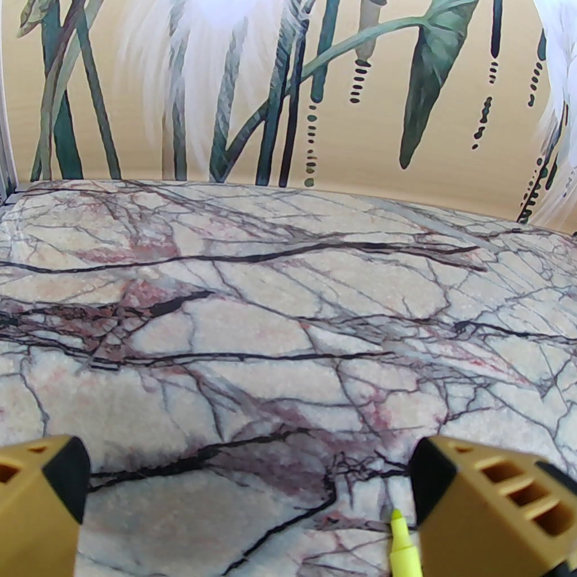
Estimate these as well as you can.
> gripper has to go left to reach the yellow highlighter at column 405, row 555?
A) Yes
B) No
B
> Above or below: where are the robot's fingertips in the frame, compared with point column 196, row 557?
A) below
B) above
B
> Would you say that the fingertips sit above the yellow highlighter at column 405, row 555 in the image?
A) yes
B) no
A
